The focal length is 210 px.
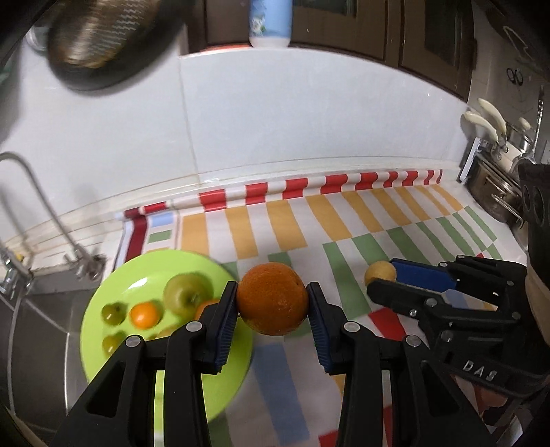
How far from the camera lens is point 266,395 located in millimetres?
157

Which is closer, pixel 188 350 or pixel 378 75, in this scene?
pixel 188 350

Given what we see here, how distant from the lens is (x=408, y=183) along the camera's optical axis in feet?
1.335

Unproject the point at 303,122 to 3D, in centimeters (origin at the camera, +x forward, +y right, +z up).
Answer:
(29.4, 4.8, 17.2)

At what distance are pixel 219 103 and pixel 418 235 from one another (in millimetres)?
375

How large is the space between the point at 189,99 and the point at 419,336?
42.2 centimetres

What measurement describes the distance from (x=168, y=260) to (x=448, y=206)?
56.9 centimetres

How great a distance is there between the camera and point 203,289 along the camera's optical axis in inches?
7.92

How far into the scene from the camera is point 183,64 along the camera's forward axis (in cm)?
18.8

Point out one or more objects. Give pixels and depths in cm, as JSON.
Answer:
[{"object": "lime-green plate", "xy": [100, 299], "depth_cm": 19.9}, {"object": "green apple", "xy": [185, 292], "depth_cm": 18.7}, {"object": "big orange", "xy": [273, 298], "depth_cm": 9.6}]

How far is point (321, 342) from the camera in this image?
79mm

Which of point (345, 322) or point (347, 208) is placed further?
point (347, 208)

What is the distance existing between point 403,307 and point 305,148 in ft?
0.954

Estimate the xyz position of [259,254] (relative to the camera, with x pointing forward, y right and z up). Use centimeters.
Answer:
(27.9, -1.7, -2.9)

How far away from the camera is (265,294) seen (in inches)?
3.79

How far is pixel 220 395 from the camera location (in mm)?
143

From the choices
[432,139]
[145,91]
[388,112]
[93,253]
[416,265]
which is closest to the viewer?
[416,265]

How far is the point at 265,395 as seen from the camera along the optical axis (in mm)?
157
